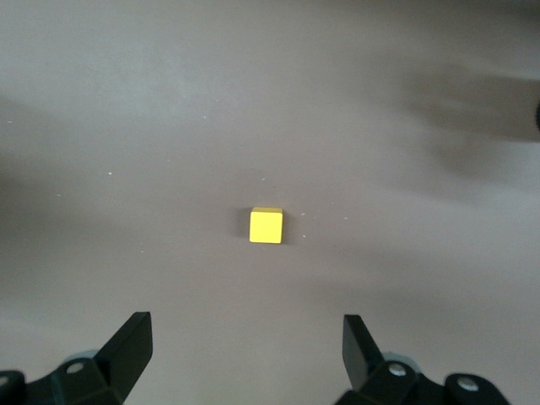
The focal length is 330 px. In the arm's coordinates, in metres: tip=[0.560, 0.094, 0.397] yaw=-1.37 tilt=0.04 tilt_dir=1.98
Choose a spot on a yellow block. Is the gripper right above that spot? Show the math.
Yellow block: at (267, 219)
Where the gripper would land: (272, 213)
Gap right in the image ≈ -0.009 m
Gap up in the image ≈ -0.010 m
Image right, in the arm's axes = (cos(yaw), sin(yaw)) = (cos(-1.37), sin(-1.37)) = (0.199, -0.980)
Image up, in the arm's axes = (-sin(yaw), cos(yaw)) = (0.980, 0.199)
Move = gap right · image right + gap up · image up = -0.009 · (0.199, -0.980) + (-0.010) · (0.980, 0.199) = (-0.012, 0.007) m
New position = tip + move = (0.560, 0.094) + (-0.012, 0.007) = (0.548, 0.101) m
Distance to move = √((-0.012)² + 0.007²) = 0.014 m
Lined up (within 0.02 m)? 0.014 < 0.02, so yes
